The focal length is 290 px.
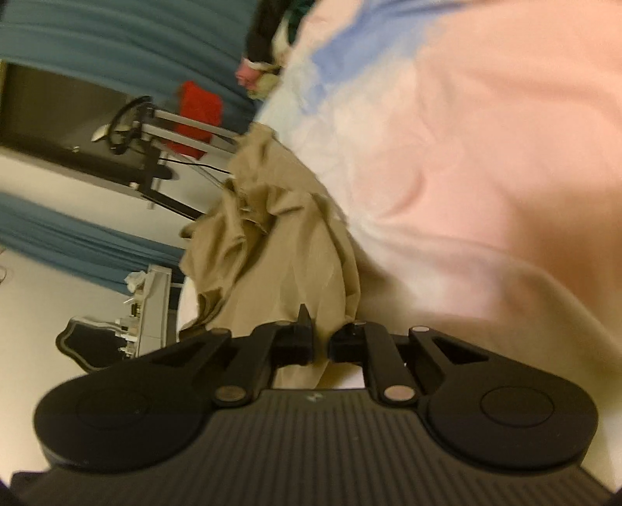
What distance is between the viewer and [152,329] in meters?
1.336

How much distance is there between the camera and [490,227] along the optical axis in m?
0.113

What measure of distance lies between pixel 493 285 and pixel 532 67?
11.7 centimetres

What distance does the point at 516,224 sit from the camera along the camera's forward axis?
102 millimetres

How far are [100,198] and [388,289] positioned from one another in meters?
1.947

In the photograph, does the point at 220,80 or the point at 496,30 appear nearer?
the point at 496,30

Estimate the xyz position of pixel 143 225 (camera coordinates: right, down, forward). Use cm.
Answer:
(-114.1, -11.0, 166.6)

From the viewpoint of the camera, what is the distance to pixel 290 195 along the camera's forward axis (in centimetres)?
26.3

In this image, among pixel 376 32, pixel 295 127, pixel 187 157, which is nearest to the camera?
pixel 376 32

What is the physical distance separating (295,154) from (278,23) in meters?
0.880

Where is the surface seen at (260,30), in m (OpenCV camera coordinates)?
(-0.207, -0.785, 0.849)

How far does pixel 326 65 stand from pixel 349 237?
0.246 m

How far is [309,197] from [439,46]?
0.533 feet

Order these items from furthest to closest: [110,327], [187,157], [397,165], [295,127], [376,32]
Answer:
1. [110,327]
2. [187,157]
3. [295,127]
4. [376,32]
5. [397,165]

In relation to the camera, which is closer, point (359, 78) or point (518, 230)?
point (518, 230)

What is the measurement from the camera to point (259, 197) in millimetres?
279

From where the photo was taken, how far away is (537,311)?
8.5cm

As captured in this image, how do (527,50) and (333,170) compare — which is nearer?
(527,50)

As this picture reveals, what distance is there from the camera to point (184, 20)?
1.001m

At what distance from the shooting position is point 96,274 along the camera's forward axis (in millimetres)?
1612

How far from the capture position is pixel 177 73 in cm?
114.5

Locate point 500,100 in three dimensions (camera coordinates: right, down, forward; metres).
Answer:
(0.097, -0.075, 0.116)

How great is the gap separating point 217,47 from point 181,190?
86.7 cm
